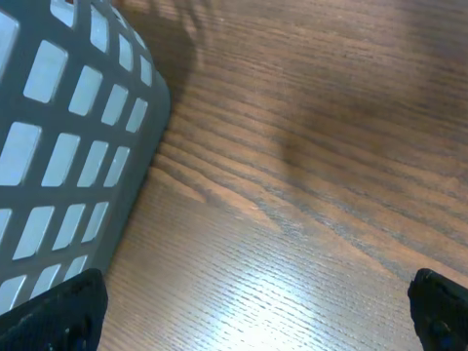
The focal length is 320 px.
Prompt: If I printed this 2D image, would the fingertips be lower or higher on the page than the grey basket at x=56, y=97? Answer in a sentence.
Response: In the 2D image, the fingertips appear lower than the grey basket at x=56, y=97.

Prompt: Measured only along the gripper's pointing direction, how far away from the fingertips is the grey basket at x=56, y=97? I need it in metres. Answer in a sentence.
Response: Measured along the approach axis, the fingertips are short of the grey basket at x=56, y=97 by 0.053m.

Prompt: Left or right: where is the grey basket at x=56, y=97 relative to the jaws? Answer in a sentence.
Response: To grasp the grey basket at x=56, y=97, the jaws have to slide left.

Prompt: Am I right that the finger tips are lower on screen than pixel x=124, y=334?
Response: No.

